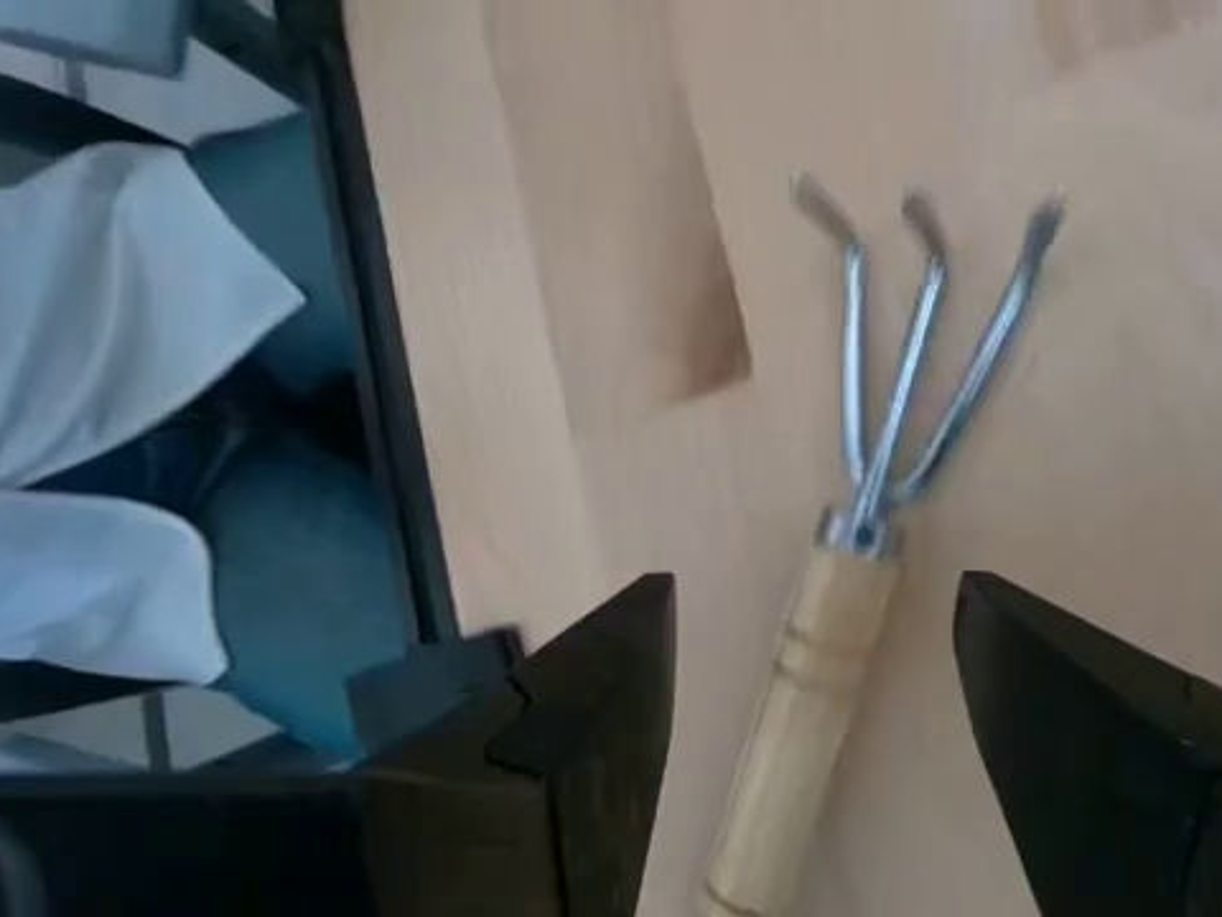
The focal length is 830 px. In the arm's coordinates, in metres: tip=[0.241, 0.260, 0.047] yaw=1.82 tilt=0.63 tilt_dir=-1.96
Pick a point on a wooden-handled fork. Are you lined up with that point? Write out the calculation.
Wooden-handled fork: pixel (833, 612)
Going straight down, the gripper lands at: (925, 563)
Gap right in the picture ≈ -0.013 m
Gap up in the picture ≈ -0.008 m
Picture right, in the arm's axes = (cos(yaw), sin(yaw)) = (cos(1.82), sin(1.82)) = (-0.247, 0.969)
Picture up, in the arm's axes = (-sin(yaw), cos(yaw)) = (-0.969, -0.247)
Move = gap right × picture right + gap up × picture up = -0.013 × (-0.247, 0.969) + (-0.008) × (-0.969, -0.247) = (0.011, -0.011) m
Target = tip + move = (0.241, 0.260) + (0.011, -0.011) = (0.252, 0.249) m
Distance to move = √(0.011² + (-0.011)²) = 0.016 m
Lined up (within 0.02 m)? 0.016 < 0.02, so yes
